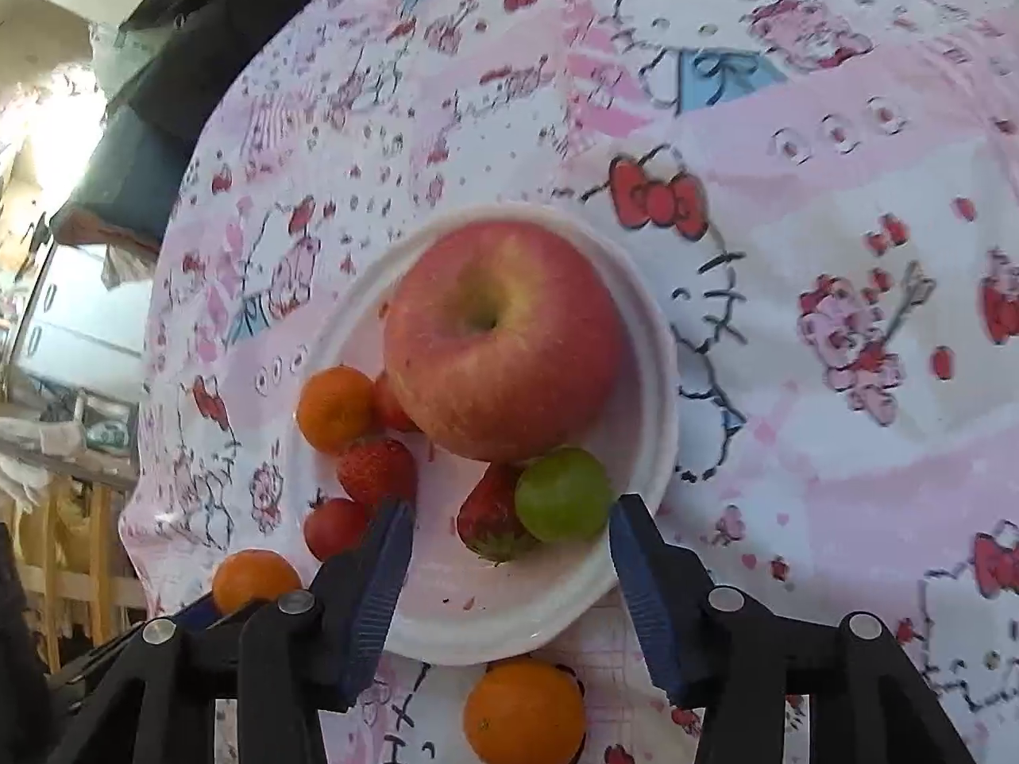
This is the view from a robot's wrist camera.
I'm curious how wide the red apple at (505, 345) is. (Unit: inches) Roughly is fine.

3 inches

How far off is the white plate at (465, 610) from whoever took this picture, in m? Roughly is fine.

0.18 meters

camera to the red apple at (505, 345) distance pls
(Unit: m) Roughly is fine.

0.14 meters

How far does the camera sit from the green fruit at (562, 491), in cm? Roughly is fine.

15 centimeters

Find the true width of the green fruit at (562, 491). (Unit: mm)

32 millimeters

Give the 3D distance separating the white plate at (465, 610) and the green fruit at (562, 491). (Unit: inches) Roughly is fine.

3 inches

